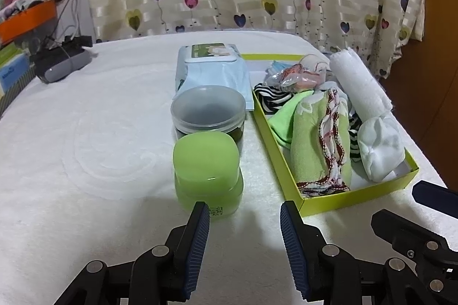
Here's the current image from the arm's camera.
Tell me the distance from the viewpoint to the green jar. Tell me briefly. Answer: Approximately 0.155 m.
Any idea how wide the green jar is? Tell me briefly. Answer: Best guess: 0.046 m.
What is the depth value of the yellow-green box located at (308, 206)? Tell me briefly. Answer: Close to 0.174 m.
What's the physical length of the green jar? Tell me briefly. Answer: It comes to about 0.066 m.
